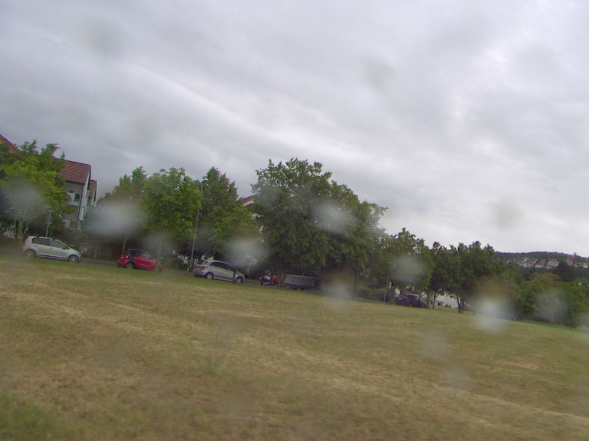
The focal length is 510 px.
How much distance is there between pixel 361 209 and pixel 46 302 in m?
36.3

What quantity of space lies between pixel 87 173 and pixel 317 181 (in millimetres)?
30321

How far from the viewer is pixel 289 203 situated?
39926mm

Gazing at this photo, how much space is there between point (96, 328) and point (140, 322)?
4.41 feet

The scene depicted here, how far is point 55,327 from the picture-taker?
26.8 ft

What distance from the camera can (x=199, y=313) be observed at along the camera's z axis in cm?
1289

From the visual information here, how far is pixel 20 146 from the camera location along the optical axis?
48159mm

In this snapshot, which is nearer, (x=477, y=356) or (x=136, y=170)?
(x=477, y=356)

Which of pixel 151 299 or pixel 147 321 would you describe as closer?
pixel 147 321

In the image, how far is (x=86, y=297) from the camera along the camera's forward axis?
13.1 metres

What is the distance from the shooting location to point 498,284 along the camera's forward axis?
58474 millimetres

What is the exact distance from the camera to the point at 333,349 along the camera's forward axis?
9488 mm

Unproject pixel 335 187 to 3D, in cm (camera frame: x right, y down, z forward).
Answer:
(367, -275, 4489)

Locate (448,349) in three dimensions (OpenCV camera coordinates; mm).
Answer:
(4031, 3231, 12812)

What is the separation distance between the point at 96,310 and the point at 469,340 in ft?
37.4

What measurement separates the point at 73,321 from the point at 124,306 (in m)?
3.36

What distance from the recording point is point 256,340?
9.26 m

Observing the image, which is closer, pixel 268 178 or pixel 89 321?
pixel 89 321

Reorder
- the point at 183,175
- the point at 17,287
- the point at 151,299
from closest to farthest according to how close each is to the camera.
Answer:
the point at 17,287 → the point at 151,299 → the point at 183,175

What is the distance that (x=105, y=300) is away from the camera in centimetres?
1298

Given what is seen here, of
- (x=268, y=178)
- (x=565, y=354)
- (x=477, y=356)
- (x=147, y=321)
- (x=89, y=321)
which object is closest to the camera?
(x=89, y=321)

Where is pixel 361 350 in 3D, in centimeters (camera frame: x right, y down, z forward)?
(132, 247, 987)

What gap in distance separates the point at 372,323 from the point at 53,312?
428 inches
